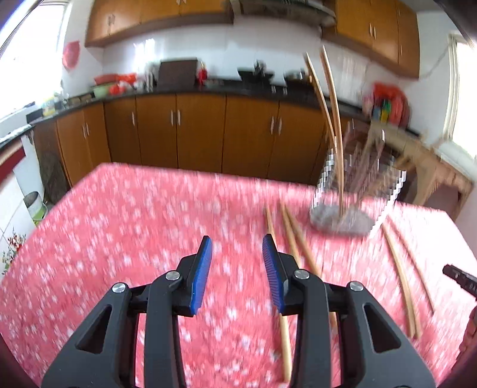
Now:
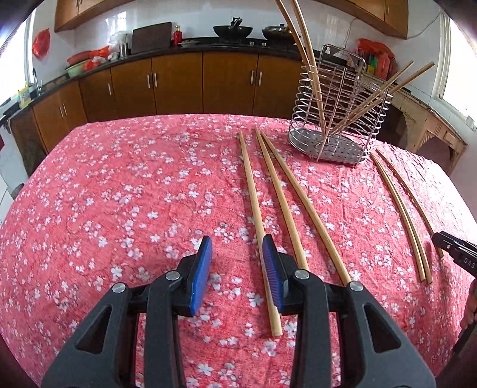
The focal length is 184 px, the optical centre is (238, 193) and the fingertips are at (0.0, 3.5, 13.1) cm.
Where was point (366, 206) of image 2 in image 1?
[370, 277]
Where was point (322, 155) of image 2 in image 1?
[337, 231]
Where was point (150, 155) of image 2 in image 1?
[184, 220]
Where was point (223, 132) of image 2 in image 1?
[251, 204]
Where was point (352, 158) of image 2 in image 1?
[363, 229]
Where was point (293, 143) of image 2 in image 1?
[313, 218]
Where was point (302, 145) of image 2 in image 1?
[321, 220]
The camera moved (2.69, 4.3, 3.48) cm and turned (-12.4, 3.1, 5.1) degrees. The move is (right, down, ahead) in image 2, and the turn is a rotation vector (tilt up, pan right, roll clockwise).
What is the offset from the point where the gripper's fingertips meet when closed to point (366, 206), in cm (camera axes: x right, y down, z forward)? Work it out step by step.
Same point in image 1: (370, 277)
Lens distortion: too large to triangulate
Depth by eye ≈ 18.7 cm
Right of the camera ≈ 15.8 cm
Down from the camera ≈ 1.6 cm
Offset = (right, down, depth) - fingertips = (15.8, 1.6, 18.7) - (0.0, 3.5, 13.1) = (15.8, -1.9, 5.6) cm
Would the fingertips close on that exact spot? no
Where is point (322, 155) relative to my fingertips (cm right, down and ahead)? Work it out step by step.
Same point in image 1: (337, 231)
Lens distortion: too large to triangulate
Depth by eye ≈ 24.0 cm
Right of the camera ≈ 12.1 cm
Down from the camera ≈ -5.5 cm
Offset = (right, down, depth) - fingertips = (12.1, -5.5, 24.0) - (0.0, 3.5, 13.1) = (12.1, -9.0, 10.9) cm
Would the fingertips close on that exact spot? no
